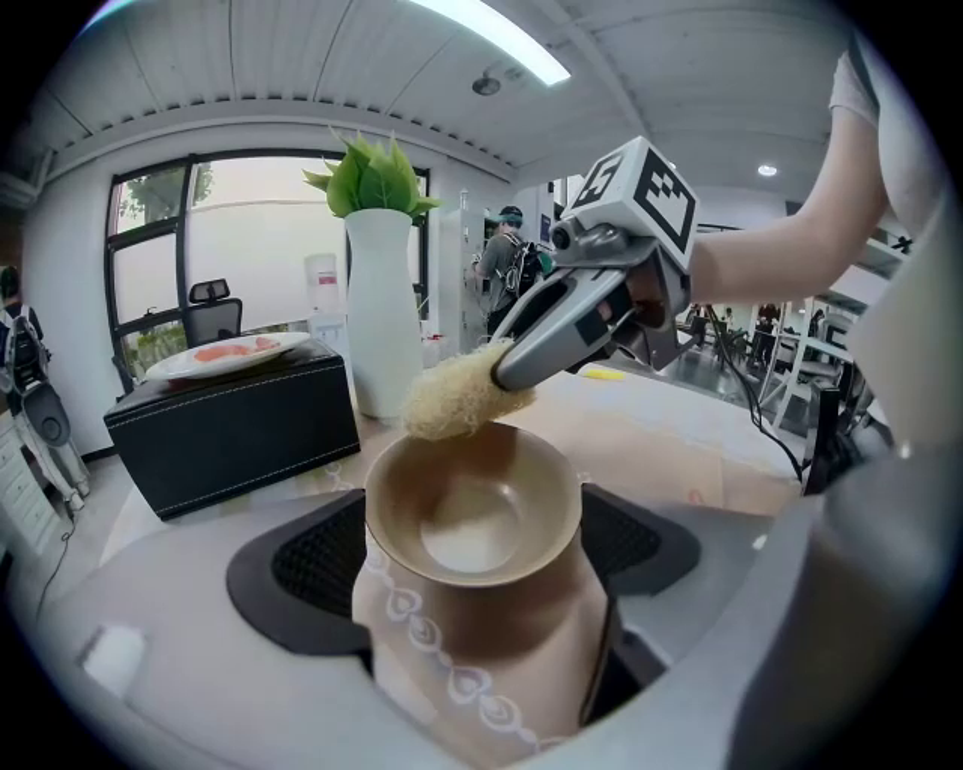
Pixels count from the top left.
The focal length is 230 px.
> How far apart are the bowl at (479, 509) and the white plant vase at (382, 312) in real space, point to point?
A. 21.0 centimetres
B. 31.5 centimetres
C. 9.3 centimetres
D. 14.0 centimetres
A
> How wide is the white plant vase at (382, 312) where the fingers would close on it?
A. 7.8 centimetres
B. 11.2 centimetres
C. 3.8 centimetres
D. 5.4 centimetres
A
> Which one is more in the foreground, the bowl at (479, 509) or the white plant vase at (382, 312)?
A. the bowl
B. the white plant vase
A
